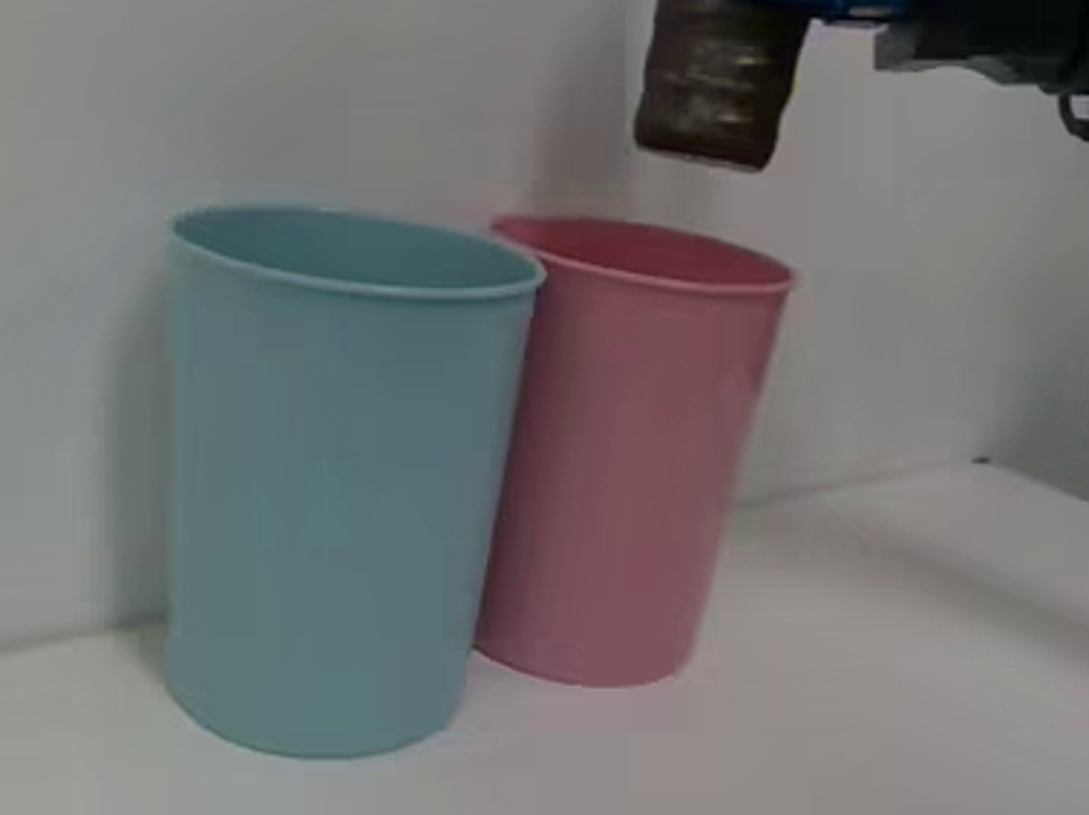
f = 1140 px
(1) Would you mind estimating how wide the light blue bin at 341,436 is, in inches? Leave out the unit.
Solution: 5.3
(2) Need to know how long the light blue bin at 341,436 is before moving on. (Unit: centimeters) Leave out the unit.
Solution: 25.6
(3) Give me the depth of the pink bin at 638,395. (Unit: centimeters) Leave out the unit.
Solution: 51.3
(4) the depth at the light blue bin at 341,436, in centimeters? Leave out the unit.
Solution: 42.9
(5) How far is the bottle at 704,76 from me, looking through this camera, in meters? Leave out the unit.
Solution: 0.467
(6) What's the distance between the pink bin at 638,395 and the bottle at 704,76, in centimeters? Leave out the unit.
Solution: 13.6
